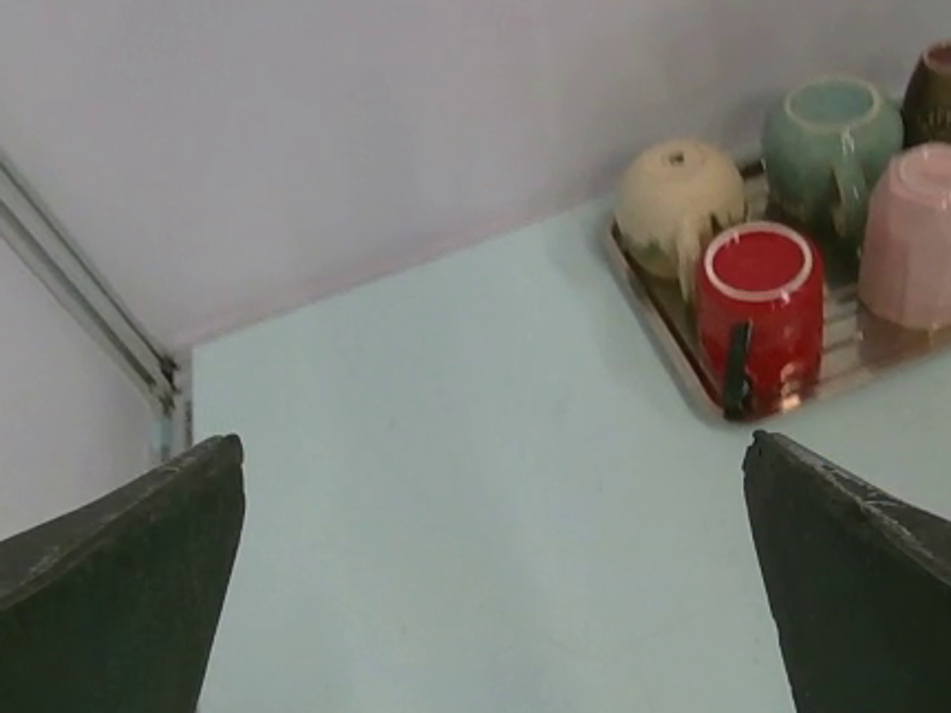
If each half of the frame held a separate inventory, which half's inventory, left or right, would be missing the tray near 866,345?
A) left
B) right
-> A)
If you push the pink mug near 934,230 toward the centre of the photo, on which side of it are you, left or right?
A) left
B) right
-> B)
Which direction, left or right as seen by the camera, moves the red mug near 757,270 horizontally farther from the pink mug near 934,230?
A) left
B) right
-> A)
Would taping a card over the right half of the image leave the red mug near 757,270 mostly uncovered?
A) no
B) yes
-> A)
